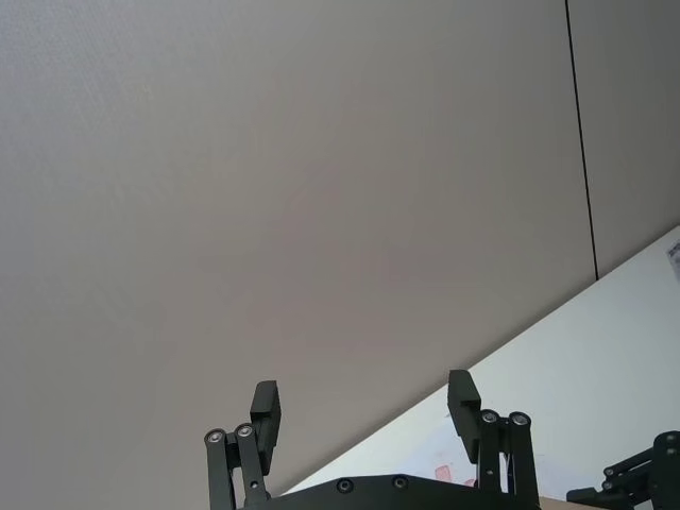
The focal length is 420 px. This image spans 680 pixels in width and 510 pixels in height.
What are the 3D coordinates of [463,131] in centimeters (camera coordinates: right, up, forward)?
(12.1, 11.6, 41.4)

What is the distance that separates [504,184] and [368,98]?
18.9 cm

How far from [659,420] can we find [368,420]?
0.240m

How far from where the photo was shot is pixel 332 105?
1.123 feet

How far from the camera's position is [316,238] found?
351mm

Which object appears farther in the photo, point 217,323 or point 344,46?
point 344,46

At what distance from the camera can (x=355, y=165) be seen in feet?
1.182

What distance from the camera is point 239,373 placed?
333 mm

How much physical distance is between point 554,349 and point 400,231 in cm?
22.1

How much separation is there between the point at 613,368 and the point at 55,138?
1.625 feet

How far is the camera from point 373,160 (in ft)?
1.207

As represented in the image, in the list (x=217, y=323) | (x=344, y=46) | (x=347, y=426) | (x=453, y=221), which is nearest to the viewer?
(x=217, y=323)

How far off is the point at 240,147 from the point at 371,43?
14.6 centimetres

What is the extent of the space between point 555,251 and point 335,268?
0.305 metres

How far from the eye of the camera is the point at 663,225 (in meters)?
0.634

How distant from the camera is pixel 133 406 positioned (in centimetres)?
29.8

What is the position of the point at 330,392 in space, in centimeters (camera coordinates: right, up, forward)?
(-1.0, -13.0, 37.8)

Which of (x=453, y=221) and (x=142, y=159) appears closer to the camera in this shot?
(x=142, y=159)

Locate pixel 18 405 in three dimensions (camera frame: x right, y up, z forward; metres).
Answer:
(-0.205, -0.100, 0.264)

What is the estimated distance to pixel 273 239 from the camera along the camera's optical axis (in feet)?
1.092

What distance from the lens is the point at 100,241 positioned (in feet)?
0.901

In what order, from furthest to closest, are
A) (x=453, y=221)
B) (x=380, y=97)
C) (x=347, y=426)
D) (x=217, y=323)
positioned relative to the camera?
1. (x=453, y=221)
2. (x=347, y=426)
3. (x=380, y=97)
4. (x=217, y=323)

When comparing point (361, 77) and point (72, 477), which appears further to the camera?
point (361, 77)
